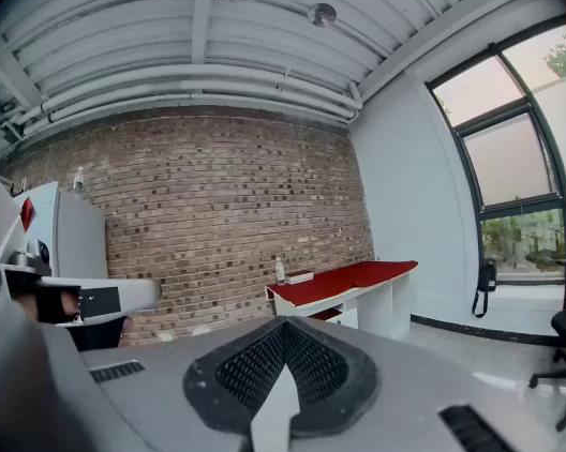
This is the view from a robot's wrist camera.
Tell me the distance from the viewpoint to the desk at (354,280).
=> 1.02 m
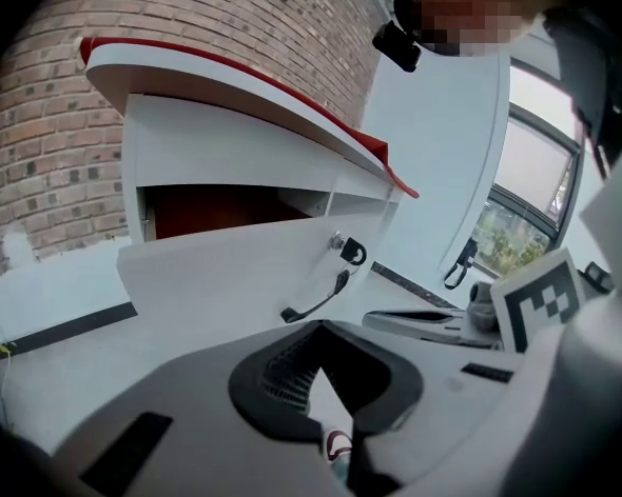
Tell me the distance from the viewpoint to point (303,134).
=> 0.18 m
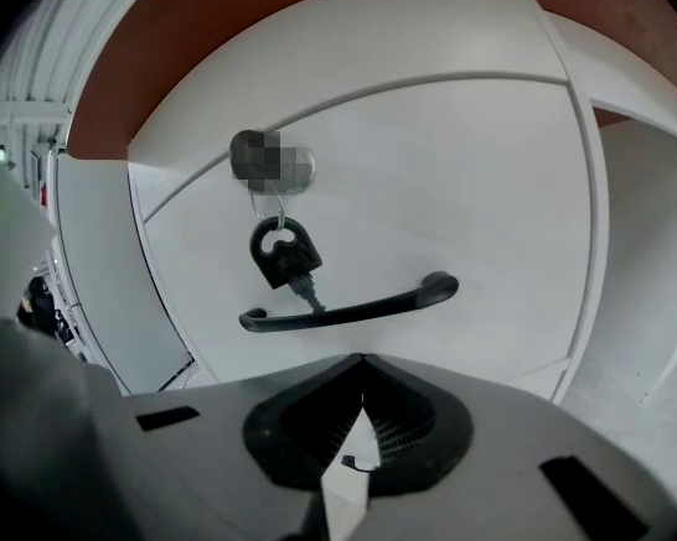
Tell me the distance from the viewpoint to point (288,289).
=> 0.10 m
